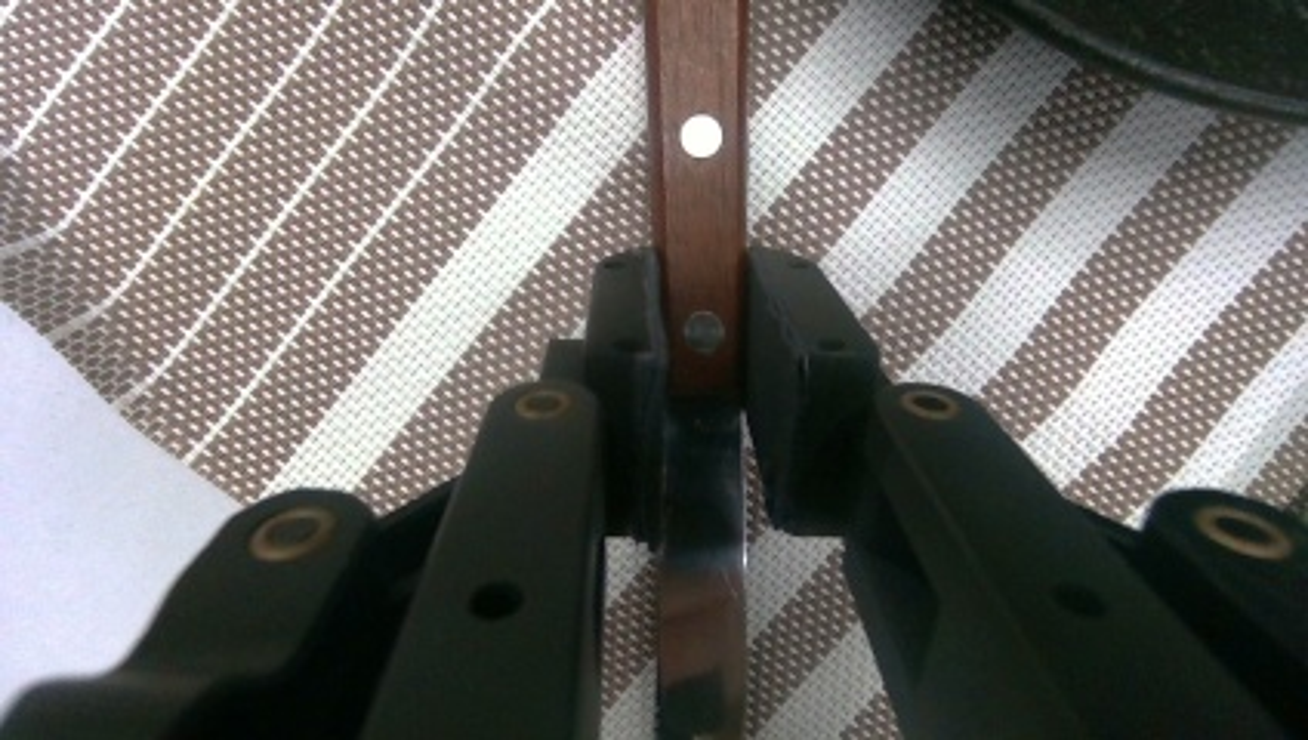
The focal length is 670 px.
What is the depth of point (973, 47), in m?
0.104
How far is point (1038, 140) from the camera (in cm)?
10.5
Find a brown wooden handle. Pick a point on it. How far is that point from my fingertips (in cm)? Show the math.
Where the fingertips would meet: pixel (683, 341), depth ≈ 10.8 cm
Brown wooden handle: pixel (704, 346), depth ≈ 9.4 cm
Ahead = object depth - fingertip depth = 9.4 - 10.8 = -1.4 cm
Right of the fingertips ≈ 0.2 cm
Down from the fingertips ≈ 0.1 cm
Distance = sqrt(ahead^2 + right^2 + down^2) = sqrt((-1.4)^2 + 0.2^2 + 0.1^2) = 1.4 cm
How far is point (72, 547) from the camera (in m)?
0.110
